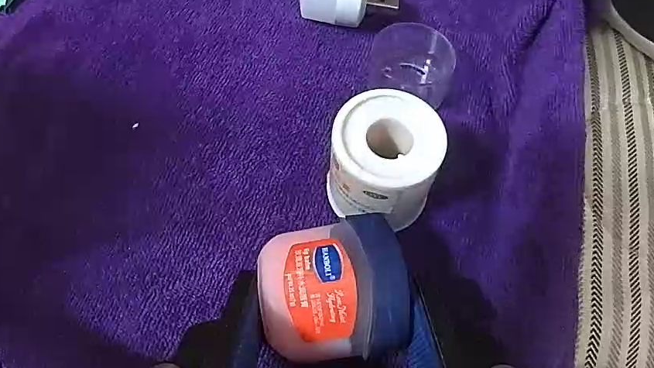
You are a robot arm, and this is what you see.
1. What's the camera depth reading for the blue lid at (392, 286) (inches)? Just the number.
4
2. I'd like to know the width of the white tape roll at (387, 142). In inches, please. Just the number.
1
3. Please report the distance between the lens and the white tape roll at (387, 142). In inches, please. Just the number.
5
